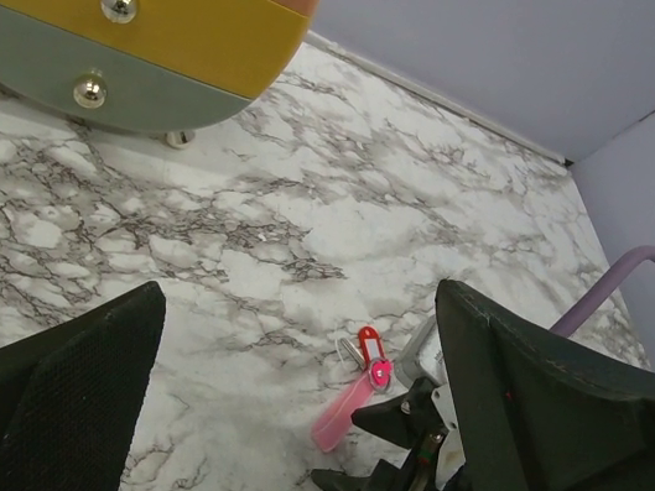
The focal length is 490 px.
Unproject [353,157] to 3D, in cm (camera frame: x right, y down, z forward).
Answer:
(3.0, -10.2, 56.0)

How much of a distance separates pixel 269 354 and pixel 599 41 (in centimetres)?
67.2

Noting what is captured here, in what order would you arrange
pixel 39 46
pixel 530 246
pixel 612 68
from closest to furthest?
1. pixel 39 46
2. pixel 530 246
3. pixel 612 68

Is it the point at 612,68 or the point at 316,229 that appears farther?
the point at 612,68

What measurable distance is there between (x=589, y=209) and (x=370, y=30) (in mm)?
552

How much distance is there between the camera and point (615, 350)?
27.32 inches

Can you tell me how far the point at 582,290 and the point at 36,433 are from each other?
0.77 metres

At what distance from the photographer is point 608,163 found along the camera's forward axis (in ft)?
2.95

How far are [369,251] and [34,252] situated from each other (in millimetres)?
301

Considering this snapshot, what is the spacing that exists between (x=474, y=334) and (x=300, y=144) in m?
0.43

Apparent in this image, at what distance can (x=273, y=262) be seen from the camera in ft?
1.40

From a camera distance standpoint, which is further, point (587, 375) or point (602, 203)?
point (602, 203)

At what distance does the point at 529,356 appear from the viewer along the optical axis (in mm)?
88

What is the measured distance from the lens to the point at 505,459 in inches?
3.86

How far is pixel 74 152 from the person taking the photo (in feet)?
1.21

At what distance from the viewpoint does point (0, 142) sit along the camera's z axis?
34.1cm

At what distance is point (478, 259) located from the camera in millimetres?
605

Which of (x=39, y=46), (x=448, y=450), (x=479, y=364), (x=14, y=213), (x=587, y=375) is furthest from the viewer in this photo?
(x=14, y=213)

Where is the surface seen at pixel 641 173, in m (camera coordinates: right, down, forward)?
(0.552, -0.126, 0.844)

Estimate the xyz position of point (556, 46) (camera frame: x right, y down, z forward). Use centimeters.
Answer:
(33.8, -29.4, 70.4)

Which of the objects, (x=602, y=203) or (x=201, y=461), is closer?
(x=201, y=461)

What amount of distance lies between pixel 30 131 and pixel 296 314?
251 millimetres

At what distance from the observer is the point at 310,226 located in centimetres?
47.2
